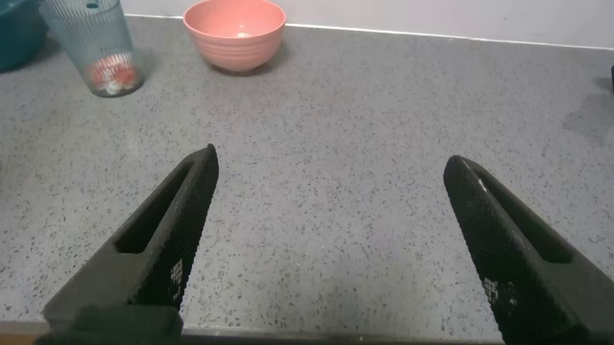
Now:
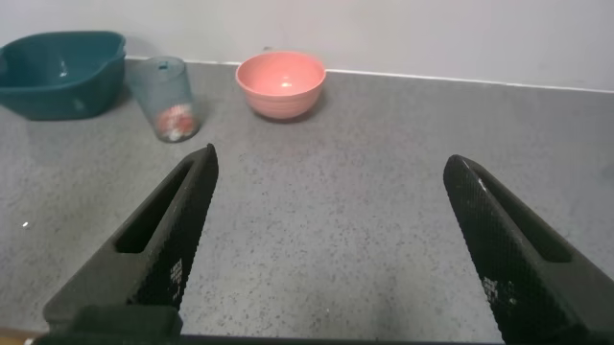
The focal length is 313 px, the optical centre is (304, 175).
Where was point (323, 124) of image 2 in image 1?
[286, 75]
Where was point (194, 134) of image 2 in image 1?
[137, 88]
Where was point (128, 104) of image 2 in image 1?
[54, 58]
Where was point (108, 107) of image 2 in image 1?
[29, 61]
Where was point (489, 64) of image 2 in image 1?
[455, 16]
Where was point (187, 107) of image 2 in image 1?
[127, 57]
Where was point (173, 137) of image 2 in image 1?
[110, 90]
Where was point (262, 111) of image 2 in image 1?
[216, 61]
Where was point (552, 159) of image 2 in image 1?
[521, 105]
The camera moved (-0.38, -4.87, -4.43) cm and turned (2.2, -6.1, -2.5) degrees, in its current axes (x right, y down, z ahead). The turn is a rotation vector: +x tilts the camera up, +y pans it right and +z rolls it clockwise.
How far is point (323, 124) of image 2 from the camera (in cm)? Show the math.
In image 1: (286, 75)
Lens distortion: small
Corrected for the turn = (286, 75) rotated by (-2.2, 6.1, 2.5) degrees = (323, 88)
Shift in y = 88 − 124 = -36 px
Pixels from centre = 88 − 175 = -87 px
Depth = (focal length × move down − pixels from centre × move ahead) ÷ shift = (313 × (-4.87) − (-87) × (-4.43)) ÷ (-36) = (-1524.31 − 385.41) ÷ (-36) = -1909.72 ÷ (-36) = 53.0 cm
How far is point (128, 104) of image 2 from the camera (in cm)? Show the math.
In image 1: (54, 58)
Lens distortion: small
Corrected for the turn = (54, 58) rotated by (-2.2, 6.1, 2.5) degrees = (112, 70)
Shift in y = 70 − 104 = -34 px
Pixels from centre = 70 − 175 = -105 px
Depth = (focal length × move down − pixels from centre × move ahead) ÷ shift = (313 × (-4.87) − (-105) × (-4.43)) ÷ (-34) = (-1524.31 − 465.15) ÷ (-34) = -1989.46 ÷ (-34) = 58.5 cm
